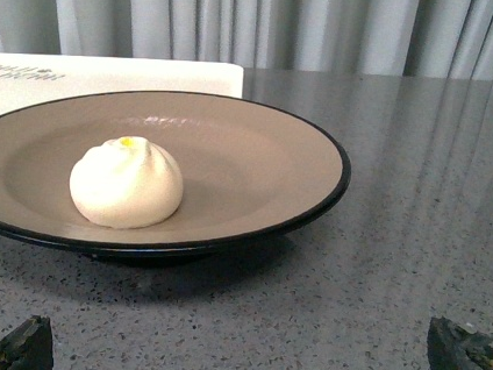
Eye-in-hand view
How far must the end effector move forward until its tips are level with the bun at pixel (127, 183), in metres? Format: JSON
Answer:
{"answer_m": 0.123}
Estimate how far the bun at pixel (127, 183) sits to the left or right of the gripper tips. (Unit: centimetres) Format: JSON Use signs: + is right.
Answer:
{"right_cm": -3.9}
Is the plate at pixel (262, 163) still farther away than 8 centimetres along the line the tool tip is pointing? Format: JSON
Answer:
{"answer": true}
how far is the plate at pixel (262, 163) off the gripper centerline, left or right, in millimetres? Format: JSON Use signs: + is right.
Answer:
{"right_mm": 35}
